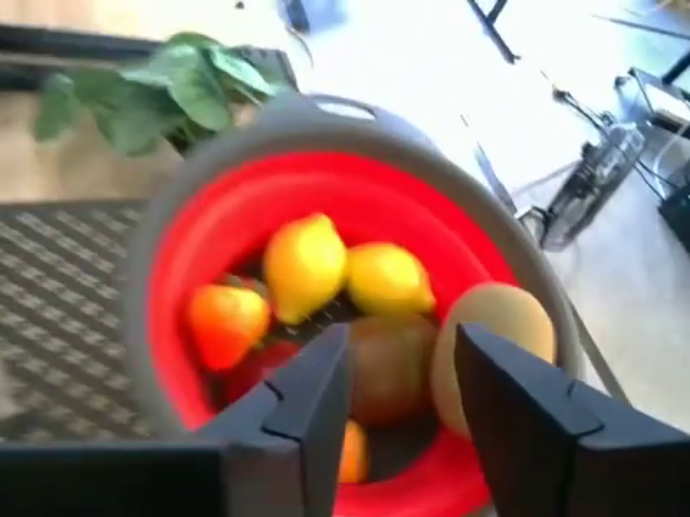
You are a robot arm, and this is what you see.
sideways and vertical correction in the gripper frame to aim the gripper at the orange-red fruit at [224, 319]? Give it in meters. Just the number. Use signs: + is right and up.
-0.070, -0.037
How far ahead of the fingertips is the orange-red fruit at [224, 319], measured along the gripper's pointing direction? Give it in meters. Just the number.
0.078
